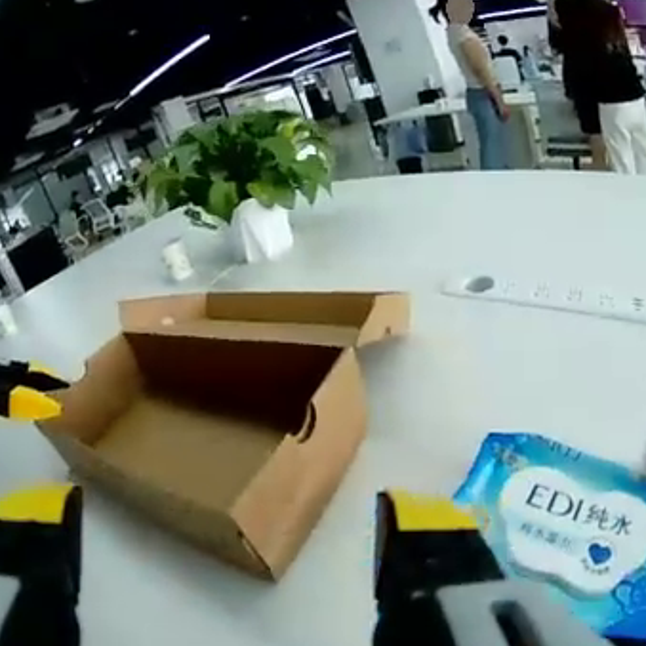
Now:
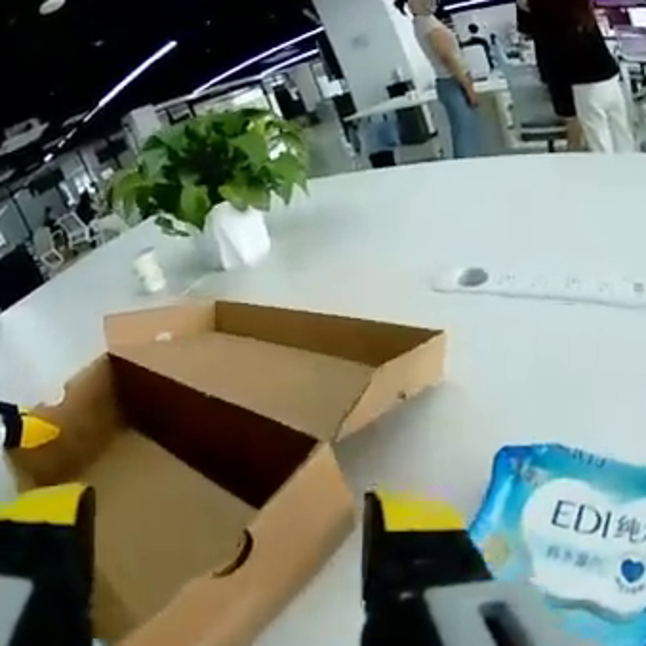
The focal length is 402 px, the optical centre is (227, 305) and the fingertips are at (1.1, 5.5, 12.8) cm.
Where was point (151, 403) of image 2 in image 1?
[174, 377]
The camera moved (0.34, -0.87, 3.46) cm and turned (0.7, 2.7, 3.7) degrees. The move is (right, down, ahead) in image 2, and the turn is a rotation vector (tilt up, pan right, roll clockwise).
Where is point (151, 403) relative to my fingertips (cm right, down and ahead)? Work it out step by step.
Same point in image 1: (174, 377)
Lens distortion: too large to triangulate
Depth by eye ≈ 37.5 cm
Right of the camera ≈ -7.3 cm
Down from the camera ≈ 9.4 cm
Offset = (right, down, depth) − fingertips = (-7.3, 9.4, 37.5) − (1.1, 5.5, 12.8) = (-8.4, 3.9, 24.7) cm
Between the fingers? no
